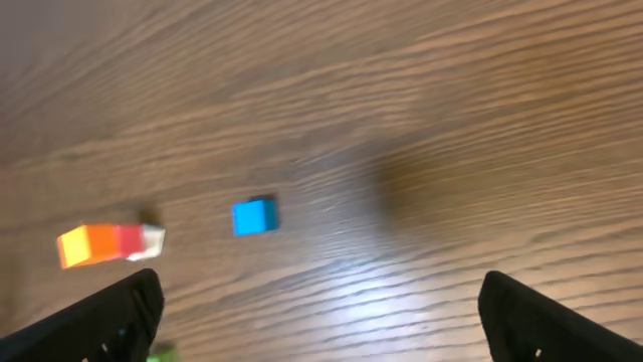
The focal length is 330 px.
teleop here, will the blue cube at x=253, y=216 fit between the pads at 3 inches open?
yes
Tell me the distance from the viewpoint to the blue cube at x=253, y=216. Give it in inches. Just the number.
10
